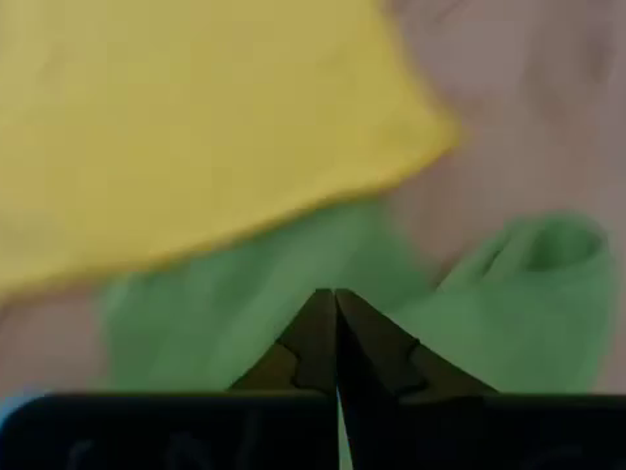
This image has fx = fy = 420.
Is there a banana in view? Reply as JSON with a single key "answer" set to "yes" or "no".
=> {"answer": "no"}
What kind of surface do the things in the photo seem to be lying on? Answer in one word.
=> Tabletop
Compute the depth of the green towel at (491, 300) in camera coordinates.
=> Roughly 21.3 centimetres from the viewpoint.
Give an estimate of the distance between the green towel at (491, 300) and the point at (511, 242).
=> They're about 3.7 centimetres apart.
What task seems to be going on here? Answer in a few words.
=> Handling pieces of cloth
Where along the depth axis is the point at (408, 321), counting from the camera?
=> It's about 20.5 centimetres away.
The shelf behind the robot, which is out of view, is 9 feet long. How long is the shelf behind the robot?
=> The shelf behind the robot is 9 feet long.
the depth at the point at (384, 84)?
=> The camera is 24.6 centimetres from the point at (384, 84).
